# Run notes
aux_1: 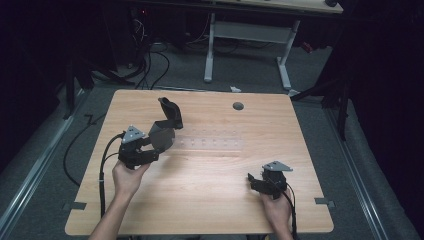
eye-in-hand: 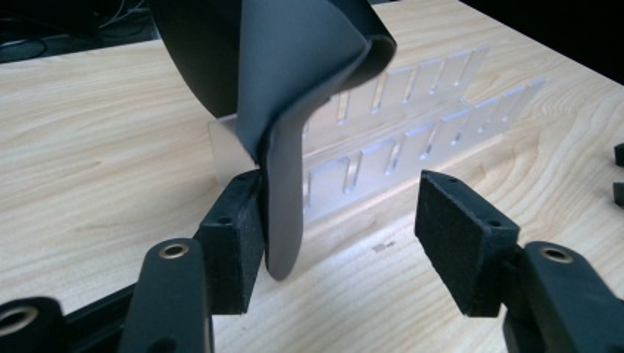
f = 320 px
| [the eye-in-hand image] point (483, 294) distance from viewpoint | 7.8 centimeters |
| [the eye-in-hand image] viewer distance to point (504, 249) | 7.4 centimeters |
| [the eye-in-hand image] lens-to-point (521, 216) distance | 30.6 centimeters |
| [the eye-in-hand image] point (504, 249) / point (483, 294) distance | 1.3 centimeters |
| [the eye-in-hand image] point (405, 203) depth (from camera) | 30.1 centimeters |
